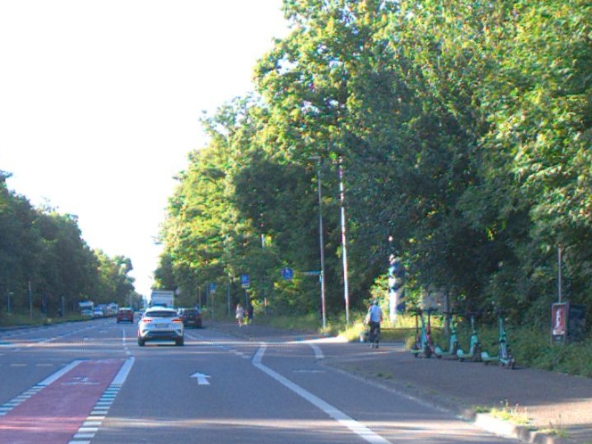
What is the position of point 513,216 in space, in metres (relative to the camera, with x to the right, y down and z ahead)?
(5.03, -0.11, 33.83)

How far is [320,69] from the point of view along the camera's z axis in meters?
75.9

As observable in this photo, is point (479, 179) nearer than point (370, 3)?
Yes

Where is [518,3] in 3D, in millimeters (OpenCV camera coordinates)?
(5843, -5483, 38732)

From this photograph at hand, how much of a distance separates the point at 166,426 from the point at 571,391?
295 inches

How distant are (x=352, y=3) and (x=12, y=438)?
2480 inches

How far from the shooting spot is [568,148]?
94.2ft

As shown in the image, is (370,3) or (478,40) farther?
(370,3)

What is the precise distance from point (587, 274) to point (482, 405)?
33.2ft

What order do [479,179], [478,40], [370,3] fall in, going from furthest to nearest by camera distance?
[370,3]
[478,40]
[479,179]

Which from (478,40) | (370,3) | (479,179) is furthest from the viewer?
(370,3)

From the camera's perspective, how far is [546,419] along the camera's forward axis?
61.1ft

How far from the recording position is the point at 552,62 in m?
27.6

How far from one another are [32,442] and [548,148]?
15.1m

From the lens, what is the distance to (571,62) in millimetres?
28153

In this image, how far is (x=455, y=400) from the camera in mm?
22601

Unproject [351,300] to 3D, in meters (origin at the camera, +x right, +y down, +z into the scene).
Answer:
(3.03, 4.11, 79.00)

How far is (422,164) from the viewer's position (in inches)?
1538

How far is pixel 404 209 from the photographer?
135 ft

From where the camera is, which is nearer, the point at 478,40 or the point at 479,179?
the point at 479,179

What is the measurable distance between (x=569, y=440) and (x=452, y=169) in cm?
2322

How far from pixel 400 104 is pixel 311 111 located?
110ft

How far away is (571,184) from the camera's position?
28.6 m
